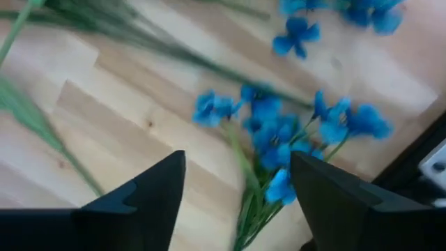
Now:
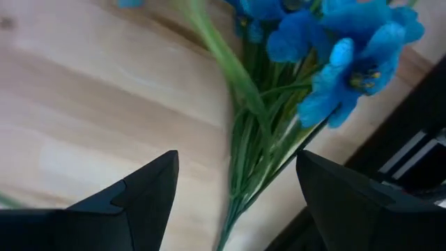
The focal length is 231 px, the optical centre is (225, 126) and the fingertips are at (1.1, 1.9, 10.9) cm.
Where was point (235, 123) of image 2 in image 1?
[244, 191]
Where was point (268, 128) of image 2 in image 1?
[260, 200]
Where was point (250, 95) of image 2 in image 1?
[252, 179]
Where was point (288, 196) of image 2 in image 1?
[287, 239]
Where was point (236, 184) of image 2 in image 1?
[241, 228]
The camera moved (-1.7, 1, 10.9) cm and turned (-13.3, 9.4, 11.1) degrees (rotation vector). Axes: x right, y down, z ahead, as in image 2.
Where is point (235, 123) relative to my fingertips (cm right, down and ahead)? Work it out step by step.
In image 1: (244, 191)
Lens distortion: small, but the point shifts too little to triangulate reliably
Depth by eye ≈ 13.0 cm
Right of the camera = (x − centre x) × depth ÷ focal length = (235 − 225) × 13.0 ÷ 231 = 0.6 cm
Down from the camera = (y − centre y) × depth ÷ focal length = (123 − 126) × 13.0 ÷ 231 = -0.2 cm
From the fingertips = (right, down, depth) − fingertips = (0.6, -0.2, 13.0) − (1.1, 1.9, 10.9) = (-0.5, -2.1, 2.1) cm
Between the fingers? no
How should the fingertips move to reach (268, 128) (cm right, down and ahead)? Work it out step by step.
In image 1: (260, 200)
Lens distortion: small
Corrected for the turn = (260, 200) rotated by (13.3, -9.4, -11.1) degrees = (229, 140)
Shift in x = 229 − 268 = -39 px
Pixels from centre = 229 − 225 = 4 px
Depth = (focal length × move right − pixels from centre × move ahead) ÷ shift = (231 × (-1.7) − 4 × 10.9) ÷ (-39) = (-392.7 − 43.6) ÷ (-39) = -436.3 ÷ (-39) = 11.2 cm
Right of the camera = (x − centre x) × depth ÷ focal length = (268 − 225) × 11.2 ÷ 231 = 2.1 cm
Down from the camera = (y − centre y) × depth ÷ focal length = (128 − 126) × 11.2 ÷ 231 = 0.1 cm
From the fingertips = (right, down, depth) − fingertips = (2.1, 0.1, 11.2) − (1.1, 1.9, 10.9) = (1.0, -1.8, 0.3) cm
Between the fingers? maybe
